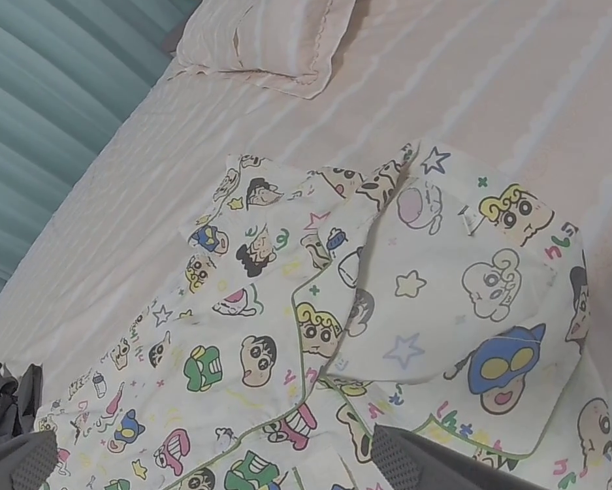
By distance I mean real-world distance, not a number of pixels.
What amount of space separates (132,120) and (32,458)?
1.203 m

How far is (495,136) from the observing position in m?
0.284

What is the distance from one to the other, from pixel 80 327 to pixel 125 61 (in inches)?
51.51

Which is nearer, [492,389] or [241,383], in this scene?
[492,389]

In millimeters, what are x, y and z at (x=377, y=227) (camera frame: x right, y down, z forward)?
(58, -14, 283)

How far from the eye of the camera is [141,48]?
127.4 cm

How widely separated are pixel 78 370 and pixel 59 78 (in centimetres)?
133.1

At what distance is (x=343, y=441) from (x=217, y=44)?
72.9 centimetres

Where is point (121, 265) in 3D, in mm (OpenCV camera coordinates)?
(-305, 32, 506)

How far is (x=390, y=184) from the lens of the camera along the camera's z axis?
0.925ft

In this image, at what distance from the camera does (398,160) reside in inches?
11.18

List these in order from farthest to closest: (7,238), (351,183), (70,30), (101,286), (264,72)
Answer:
1. (7,238)
2. (70,30)
3. (264,72)
4. (101,286)
5. (351,183)

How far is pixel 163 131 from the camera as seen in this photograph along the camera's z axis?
733 mm

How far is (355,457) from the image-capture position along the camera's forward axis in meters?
0.201

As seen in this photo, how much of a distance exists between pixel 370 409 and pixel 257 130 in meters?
0.401

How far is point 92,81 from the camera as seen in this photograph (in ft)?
3.913

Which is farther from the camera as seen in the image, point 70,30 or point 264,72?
point 70,30

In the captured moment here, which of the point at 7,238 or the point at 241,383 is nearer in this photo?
the point at 241,383

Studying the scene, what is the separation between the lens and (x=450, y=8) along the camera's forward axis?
40.0 cm

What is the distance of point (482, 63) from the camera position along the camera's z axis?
0.331m

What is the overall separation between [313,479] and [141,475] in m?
0.189

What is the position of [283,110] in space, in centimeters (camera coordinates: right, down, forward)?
(-2.5, -19.2, 47.5)

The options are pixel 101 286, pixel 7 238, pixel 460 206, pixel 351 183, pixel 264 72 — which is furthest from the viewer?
pixel 7 238
